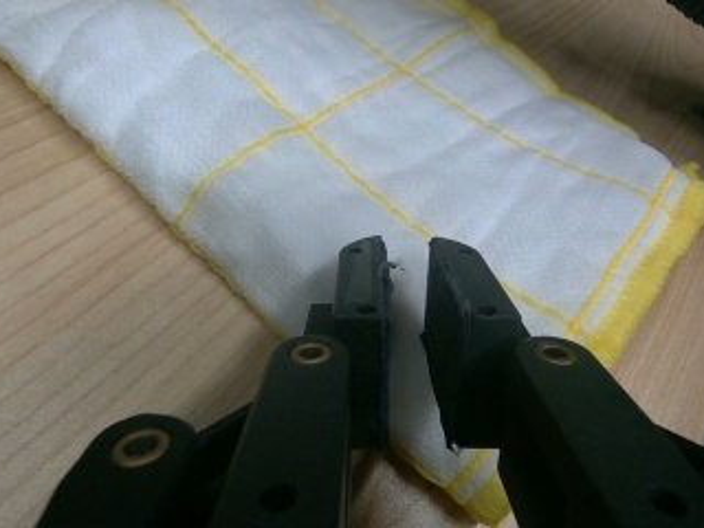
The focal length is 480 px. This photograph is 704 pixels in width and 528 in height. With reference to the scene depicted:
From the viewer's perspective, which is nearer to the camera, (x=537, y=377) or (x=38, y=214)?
(x=537, y=377)

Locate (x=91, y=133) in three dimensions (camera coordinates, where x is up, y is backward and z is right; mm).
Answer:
(32, -117, -64)

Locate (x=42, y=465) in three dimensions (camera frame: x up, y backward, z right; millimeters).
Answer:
(-36, -86, -56)

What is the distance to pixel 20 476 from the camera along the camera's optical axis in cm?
8.5

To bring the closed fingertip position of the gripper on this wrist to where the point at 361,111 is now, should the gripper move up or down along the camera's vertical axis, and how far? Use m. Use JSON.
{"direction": "up", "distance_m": 0.049}

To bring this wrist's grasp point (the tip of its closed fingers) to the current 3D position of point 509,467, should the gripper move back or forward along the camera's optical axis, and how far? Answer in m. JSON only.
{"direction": "back", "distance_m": 0.042}

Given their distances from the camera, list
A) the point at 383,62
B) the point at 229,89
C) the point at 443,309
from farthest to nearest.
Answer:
the point at 383,62 → the point at 229,89 → the point at 443,309

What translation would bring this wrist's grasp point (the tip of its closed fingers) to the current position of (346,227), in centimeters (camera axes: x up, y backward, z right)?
(1.1, -1.2, -1.3)

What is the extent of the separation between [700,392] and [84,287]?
153 millimetres

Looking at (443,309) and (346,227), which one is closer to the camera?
(443,309)

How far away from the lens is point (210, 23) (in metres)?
0.136

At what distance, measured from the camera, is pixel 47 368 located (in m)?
0.094

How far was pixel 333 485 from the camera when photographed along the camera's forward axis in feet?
0.159

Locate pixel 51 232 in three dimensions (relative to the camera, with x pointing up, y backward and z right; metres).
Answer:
(0.007, -0.109, -0.068)

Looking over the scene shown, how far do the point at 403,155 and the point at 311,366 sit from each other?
3.62 inches

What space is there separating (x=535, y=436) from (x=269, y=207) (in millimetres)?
84

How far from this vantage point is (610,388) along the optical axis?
6.1cm

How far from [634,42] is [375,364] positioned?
215 mm

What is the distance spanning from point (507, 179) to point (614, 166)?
3.4 centimetres

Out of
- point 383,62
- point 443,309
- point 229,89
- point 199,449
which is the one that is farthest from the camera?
point 383,62

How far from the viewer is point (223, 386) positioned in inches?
3.91

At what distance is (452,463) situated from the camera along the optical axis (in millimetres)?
86

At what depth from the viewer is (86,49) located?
0.403 ft

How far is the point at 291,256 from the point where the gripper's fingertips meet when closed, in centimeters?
2.7

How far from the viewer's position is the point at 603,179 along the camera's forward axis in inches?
5.55

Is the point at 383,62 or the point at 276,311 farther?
the point at 383,62

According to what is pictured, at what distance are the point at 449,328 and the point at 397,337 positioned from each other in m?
0.018
